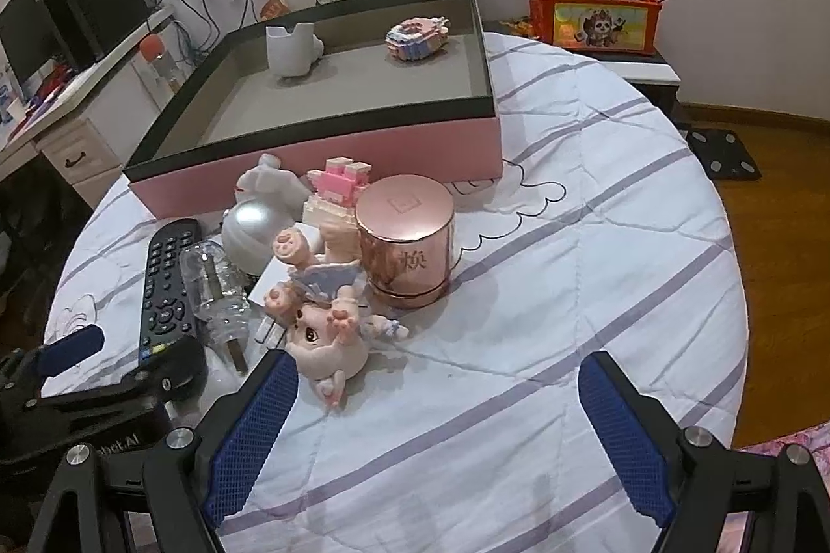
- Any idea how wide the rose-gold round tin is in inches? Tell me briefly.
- That'd be about 1.6 in.
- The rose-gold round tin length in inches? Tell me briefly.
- around 2.6 in
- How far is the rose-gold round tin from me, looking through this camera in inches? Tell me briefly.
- I'd say 6.9 in.
